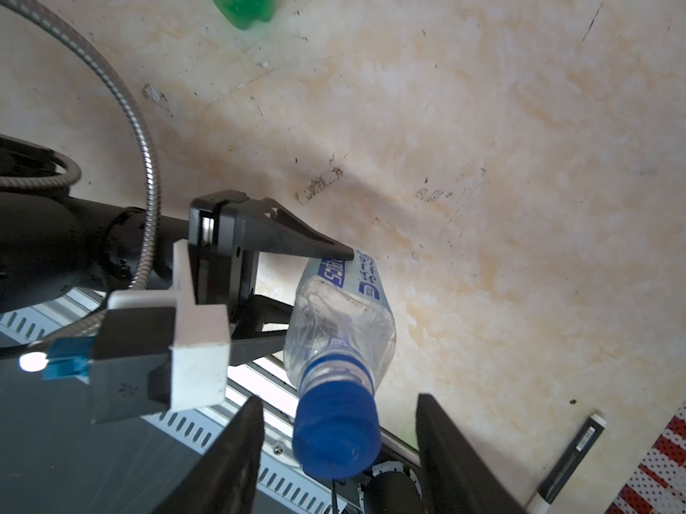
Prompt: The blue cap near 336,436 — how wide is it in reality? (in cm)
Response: approximately 2.9 cm

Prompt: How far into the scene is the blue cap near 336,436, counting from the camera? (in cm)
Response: approximately 9.4 cm

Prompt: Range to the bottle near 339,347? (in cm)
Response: approximately 12.7 cm

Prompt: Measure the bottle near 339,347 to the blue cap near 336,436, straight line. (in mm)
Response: approximately 37 mm

